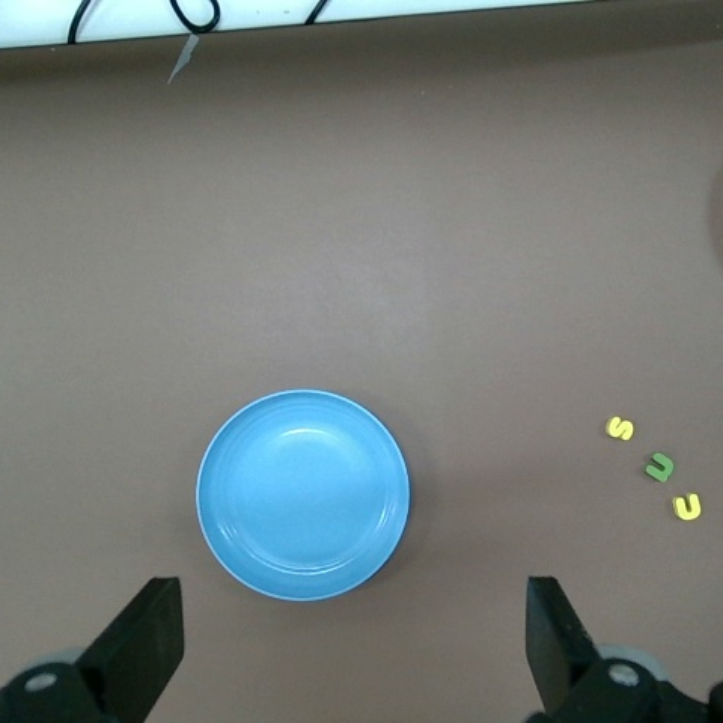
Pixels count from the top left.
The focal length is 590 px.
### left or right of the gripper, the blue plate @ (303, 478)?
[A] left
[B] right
[A] left

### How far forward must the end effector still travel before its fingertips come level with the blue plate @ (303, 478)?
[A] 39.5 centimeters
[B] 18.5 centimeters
[A] 39.5 centimeters

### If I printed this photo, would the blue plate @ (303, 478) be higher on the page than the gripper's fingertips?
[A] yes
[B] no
[A] yes

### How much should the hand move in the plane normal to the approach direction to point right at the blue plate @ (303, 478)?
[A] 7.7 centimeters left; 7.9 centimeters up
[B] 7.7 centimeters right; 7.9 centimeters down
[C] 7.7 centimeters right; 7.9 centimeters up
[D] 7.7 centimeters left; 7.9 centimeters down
[D] 7.7 centimeters left; 7.9 centimeters down

